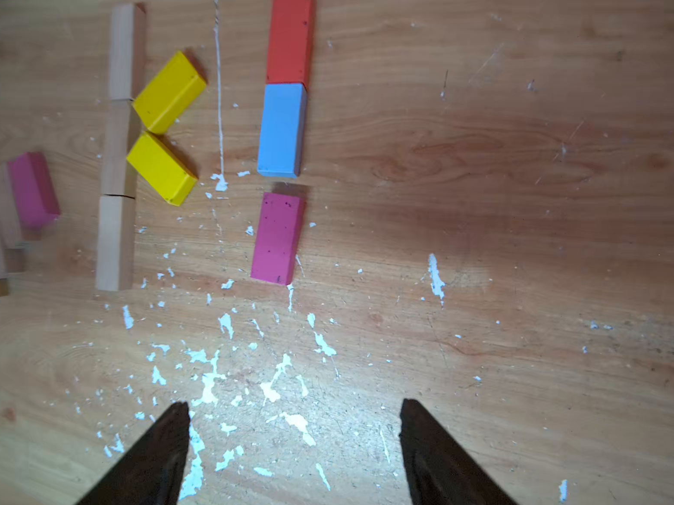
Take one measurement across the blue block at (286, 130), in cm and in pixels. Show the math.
Actual size ~ 3.1 cm
Edge pixels: (261, 127), (302, 132)
Size in pixels = sqrt((302 - 261)**2 + (132 - 127)**2) = 41 px
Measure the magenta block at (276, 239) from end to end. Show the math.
Actual size ~ 6.0 cm
Edge pixels: (269, 281), (284, 195)
Size in pixels = sqrt((284 - 269)**2 + (281 - 195)**2) = 87 px
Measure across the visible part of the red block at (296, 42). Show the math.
Actual size ~ 3.2 cm
Edge pixels: (269, 41), (311, 44)
Size in pixels = sqrt((311 - 269)**2 + (44 - 41)**2) = 42 px
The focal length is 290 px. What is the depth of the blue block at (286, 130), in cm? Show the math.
Depth = focal length * actual size / size in pixels = 290 * 3.1 / 41 = 21.9 cm
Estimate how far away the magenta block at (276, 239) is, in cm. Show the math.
Depth = focal length * actual size / size in pixels = 290 * 6.0 / 87 = 20.0 cm
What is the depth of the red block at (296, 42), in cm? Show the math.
Depth = focal length * actual size / size in pixels = 290 * 3.2 / 42 = 22.1 cm
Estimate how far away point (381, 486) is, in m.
0.206
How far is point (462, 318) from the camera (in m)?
0.194
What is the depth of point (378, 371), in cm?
20.7
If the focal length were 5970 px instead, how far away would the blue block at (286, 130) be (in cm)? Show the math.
Depth = focal length * actual size / size in pixels = 5970 * 3.1 / 41 = 451.4 cm
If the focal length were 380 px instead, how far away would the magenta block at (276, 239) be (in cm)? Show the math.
Depth = focal length * actual size / size in pixels = 380 * 6.0 / 87 = 26.2 cm
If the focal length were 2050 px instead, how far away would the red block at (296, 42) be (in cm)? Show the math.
Depth = focal length * actual size / size in pixels = 2050 * 3.2 / 42 = 156.2 cm
